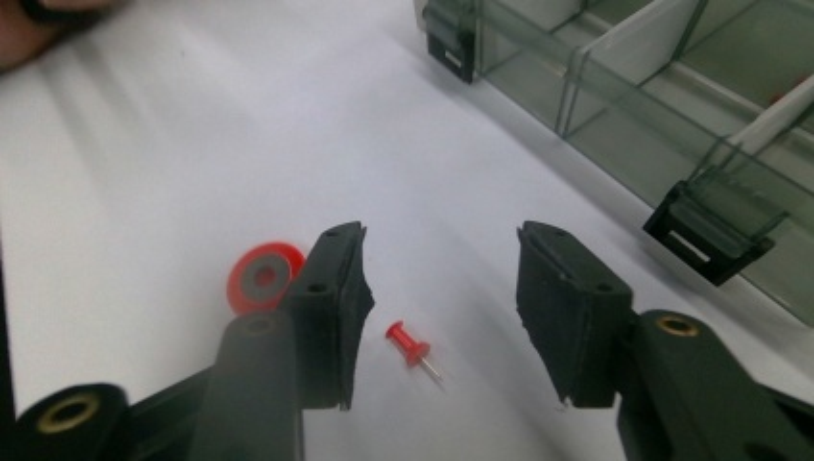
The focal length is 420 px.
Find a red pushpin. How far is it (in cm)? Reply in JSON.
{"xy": [413, 350], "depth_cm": 13.0}
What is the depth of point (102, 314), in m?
0.157
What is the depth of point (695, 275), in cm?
13.0
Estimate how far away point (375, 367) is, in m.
0.132
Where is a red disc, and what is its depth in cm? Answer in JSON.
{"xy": [267, 267], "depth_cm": 14.5}
